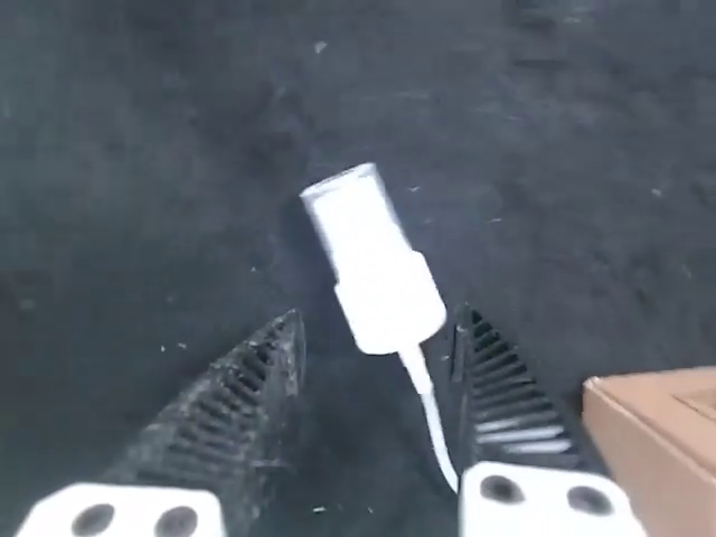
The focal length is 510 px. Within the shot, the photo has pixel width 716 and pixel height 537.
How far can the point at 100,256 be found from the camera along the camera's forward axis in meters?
0.121

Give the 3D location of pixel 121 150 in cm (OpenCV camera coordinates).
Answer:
(-5.2, -2.6, 11.6)

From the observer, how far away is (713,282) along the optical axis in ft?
0.474

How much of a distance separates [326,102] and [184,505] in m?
0.088

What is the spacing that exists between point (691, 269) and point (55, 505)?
158mm

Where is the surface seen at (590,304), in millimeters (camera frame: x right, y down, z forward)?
(66, 12, 141)

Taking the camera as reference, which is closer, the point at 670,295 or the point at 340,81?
the point at 340,81

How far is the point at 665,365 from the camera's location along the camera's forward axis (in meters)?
0.148

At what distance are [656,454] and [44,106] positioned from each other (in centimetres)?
16.1

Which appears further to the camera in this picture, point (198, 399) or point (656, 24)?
point (656, 24)

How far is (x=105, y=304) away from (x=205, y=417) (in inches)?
1.88

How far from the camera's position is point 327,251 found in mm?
127

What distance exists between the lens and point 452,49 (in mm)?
121

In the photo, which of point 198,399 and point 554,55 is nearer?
point 198,399

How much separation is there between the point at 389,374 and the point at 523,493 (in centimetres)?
6.4

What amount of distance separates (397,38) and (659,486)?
0.122 m

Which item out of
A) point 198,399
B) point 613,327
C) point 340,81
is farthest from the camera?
point 613,327

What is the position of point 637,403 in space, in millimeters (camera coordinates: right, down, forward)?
(75, 37, 134)

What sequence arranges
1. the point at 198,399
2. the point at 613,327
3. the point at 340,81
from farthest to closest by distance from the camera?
the point at 613,327
the point at 340,81
the point at 198,399

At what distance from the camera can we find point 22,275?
120 millimetres

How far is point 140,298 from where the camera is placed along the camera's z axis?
0.125 metres

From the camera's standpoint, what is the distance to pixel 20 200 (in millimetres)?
116

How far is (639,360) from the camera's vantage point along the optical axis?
0.483 feet
